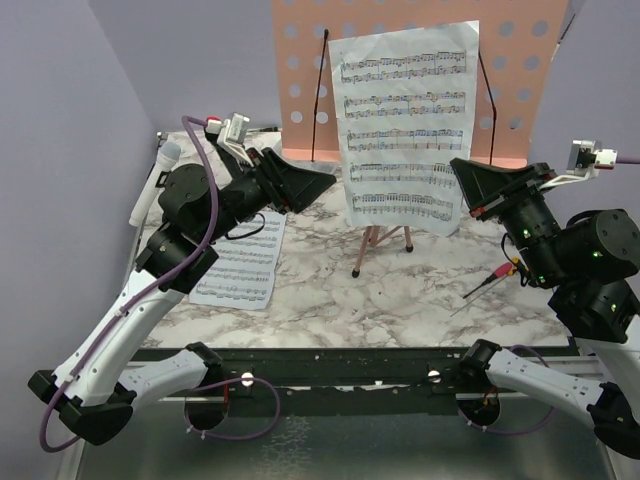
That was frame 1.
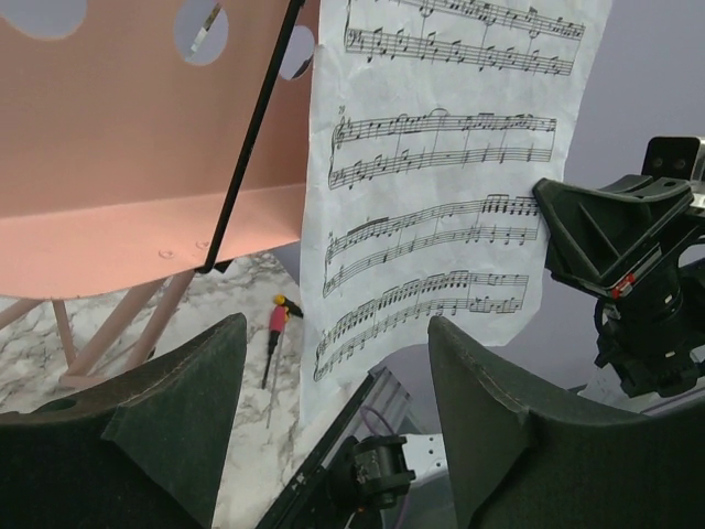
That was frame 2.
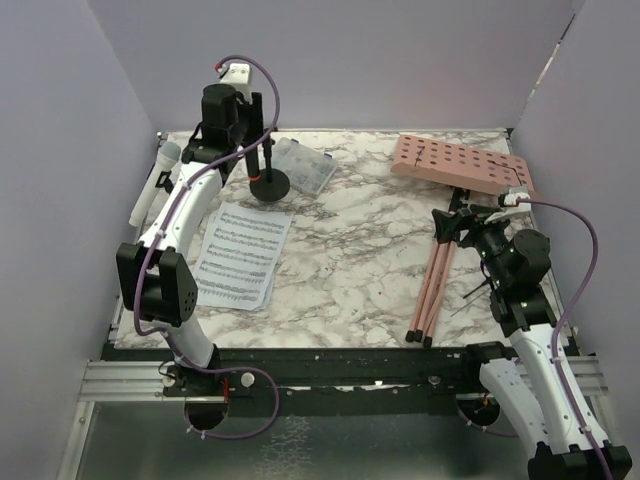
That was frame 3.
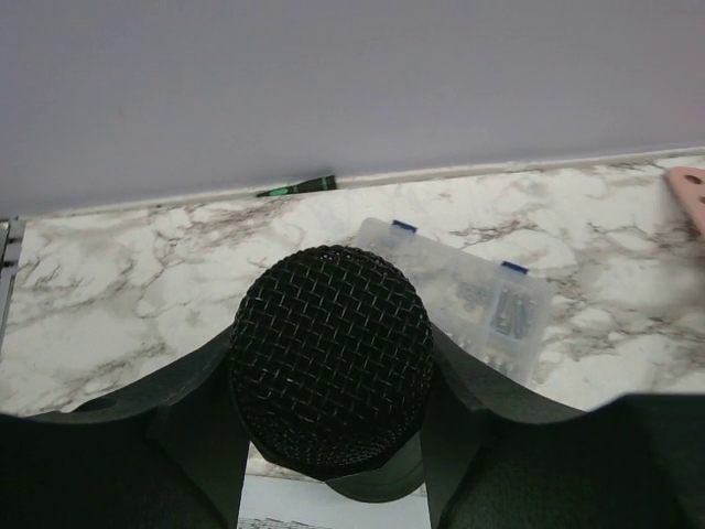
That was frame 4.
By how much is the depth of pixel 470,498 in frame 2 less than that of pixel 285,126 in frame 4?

34.0 centimeters

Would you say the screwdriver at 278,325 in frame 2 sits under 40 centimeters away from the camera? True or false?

False

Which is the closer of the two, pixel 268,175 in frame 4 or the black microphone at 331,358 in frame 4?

The black microphone at 331,358 in frame 4

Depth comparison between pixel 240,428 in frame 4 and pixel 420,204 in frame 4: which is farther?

Pixel 420,204 in frame 4

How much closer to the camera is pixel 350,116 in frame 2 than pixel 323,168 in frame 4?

33.7 centimeters

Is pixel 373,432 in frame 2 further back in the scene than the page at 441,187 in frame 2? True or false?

True

